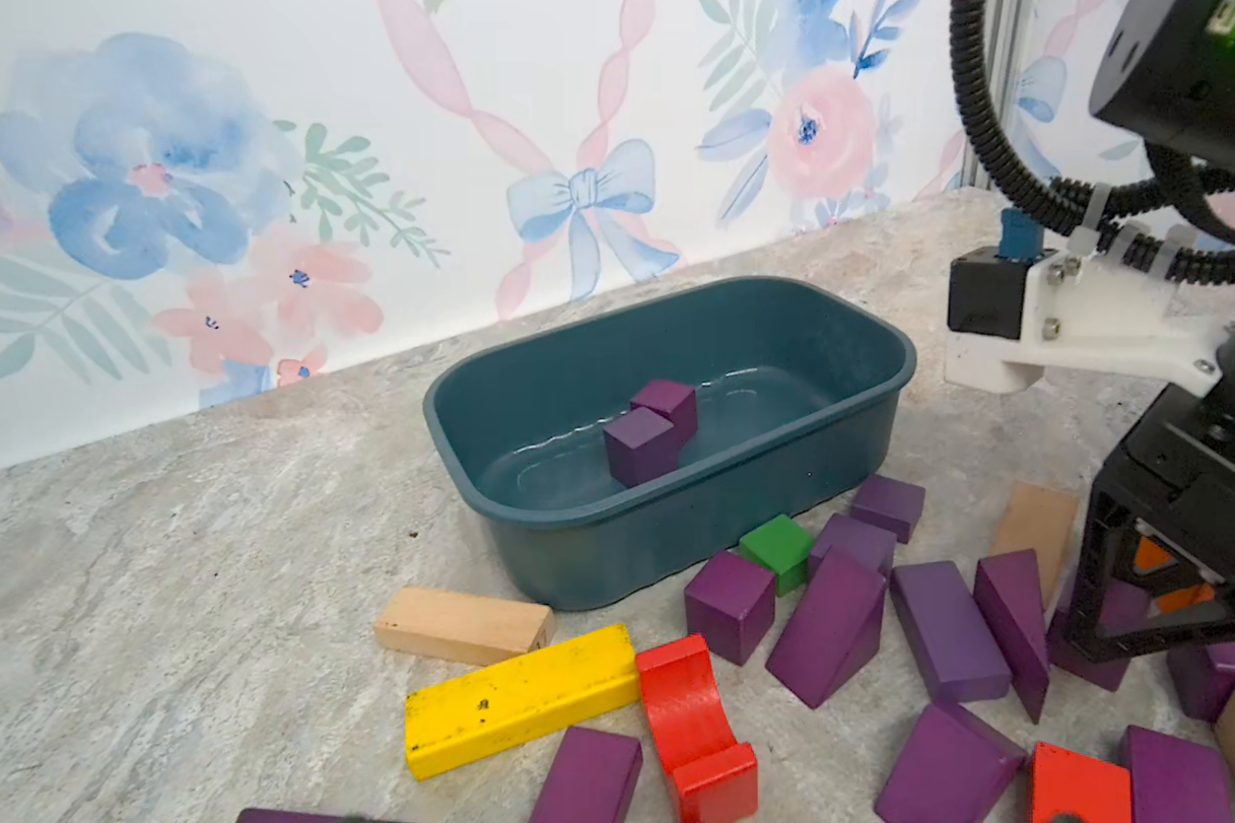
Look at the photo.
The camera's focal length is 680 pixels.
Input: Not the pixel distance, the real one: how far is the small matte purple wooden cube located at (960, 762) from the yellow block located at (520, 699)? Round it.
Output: 6 inches
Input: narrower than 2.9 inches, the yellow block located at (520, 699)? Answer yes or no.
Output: Yes
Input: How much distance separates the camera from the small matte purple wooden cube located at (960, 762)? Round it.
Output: 9 inches
